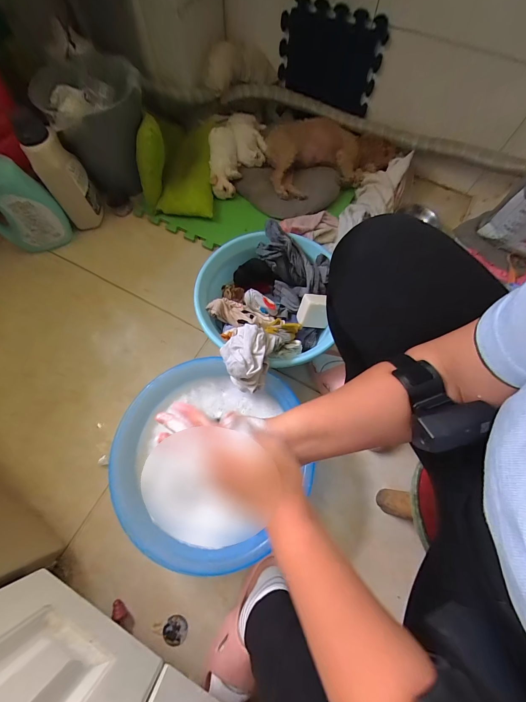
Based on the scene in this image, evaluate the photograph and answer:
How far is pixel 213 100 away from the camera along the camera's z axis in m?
0.944

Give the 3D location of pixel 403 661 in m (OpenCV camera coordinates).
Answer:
(0.090, 0.200, 0.178)

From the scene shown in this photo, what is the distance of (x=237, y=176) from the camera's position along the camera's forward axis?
0.898m

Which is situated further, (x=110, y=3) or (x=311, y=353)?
(x=110, y=3)

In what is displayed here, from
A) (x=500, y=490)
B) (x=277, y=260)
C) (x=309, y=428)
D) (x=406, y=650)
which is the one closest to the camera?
(x=406, y=650)

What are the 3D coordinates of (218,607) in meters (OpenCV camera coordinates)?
(-0.083, 0.474, 0.504)

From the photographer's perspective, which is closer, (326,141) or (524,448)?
(524,448)

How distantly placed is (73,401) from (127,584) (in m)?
0.405

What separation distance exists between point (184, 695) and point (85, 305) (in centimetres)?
80.4

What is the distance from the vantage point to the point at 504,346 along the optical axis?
8.99 inches

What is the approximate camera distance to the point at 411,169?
0.921 m

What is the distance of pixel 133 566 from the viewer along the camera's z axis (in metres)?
0.542

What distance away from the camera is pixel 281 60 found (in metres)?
0.857

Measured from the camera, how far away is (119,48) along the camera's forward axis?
927 mm

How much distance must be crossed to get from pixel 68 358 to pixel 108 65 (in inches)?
29.07

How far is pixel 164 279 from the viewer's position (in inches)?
31.61

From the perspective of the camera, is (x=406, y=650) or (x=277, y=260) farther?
(x=277, y=260)

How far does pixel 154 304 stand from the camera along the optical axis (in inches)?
30.34

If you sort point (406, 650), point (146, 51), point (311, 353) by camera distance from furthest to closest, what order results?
point (146, 51) → point (311, 353) → point (406, 650)

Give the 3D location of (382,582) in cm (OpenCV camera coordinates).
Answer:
(23.1, 45.0, 53.7)

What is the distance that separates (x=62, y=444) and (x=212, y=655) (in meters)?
0.503

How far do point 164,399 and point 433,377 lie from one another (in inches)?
18.78

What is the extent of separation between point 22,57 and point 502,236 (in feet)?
4.367
